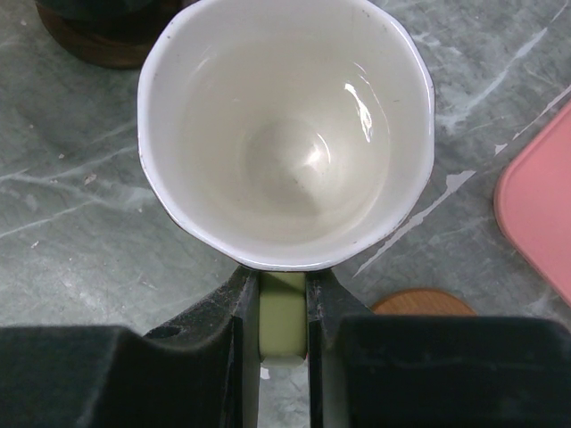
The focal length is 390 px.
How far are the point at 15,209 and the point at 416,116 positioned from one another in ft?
0.700

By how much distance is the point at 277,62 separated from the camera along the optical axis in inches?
4.84

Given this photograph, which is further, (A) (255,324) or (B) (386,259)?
(B) (386,259)

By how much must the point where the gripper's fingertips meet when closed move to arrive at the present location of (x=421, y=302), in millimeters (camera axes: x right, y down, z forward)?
(78, 34, 73)

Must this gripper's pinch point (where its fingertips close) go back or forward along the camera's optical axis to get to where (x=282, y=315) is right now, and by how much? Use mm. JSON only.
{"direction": "back", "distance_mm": 30}

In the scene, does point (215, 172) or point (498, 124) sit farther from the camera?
point (498, 124)

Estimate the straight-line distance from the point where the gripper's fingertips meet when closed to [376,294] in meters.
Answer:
0.098

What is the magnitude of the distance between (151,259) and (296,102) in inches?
5.25

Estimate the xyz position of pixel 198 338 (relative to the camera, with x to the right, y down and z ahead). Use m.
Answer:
(-0.015, 0.021, 0.066)

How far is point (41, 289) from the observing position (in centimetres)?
21.3

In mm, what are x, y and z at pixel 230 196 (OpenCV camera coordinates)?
(-18, -6, 126)

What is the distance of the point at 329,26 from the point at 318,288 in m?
0.077

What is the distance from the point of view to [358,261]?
22.7 cm

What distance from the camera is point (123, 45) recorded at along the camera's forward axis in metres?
0.217

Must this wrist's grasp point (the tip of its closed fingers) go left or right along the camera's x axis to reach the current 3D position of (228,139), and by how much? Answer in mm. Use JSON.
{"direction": "left", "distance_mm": 20}

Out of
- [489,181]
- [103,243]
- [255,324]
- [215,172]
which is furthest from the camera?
[489,181]

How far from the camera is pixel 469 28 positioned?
0.797 ft

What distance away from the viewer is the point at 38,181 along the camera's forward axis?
8.53 inches

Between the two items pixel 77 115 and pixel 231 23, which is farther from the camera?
pixel 77 115

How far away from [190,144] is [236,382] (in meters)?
0.072

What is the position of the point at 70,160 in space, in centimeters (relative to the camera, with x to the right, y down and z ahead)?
(-11.9, -3.0, 21.9)

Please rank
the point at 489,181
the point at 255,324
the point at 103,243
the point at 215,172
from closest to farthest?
the point at 255,324
the point at 215,172
the point at 103,243
the point at 489,181

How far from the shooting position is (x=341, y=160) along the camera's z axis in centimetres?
12.9

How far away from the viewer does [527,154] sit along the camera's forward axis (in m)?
0.236

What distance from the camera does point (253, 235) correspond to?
0.115 meters

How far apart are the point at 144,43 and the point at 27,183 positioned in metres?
0.100
